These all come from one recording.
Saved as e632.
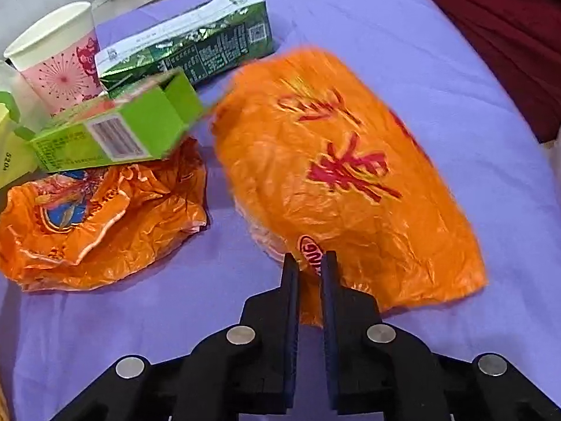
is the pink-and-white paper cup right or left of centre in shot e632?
left

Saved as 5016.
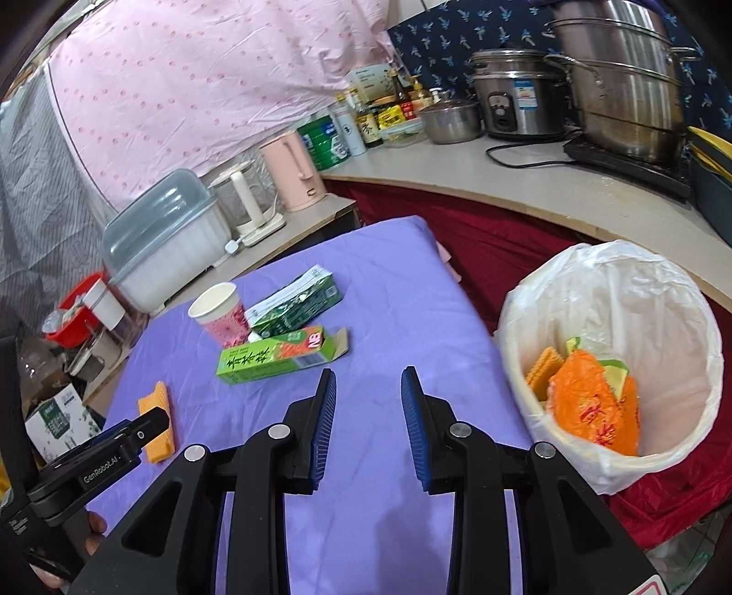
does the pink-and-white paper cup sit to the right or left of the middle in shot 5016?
left

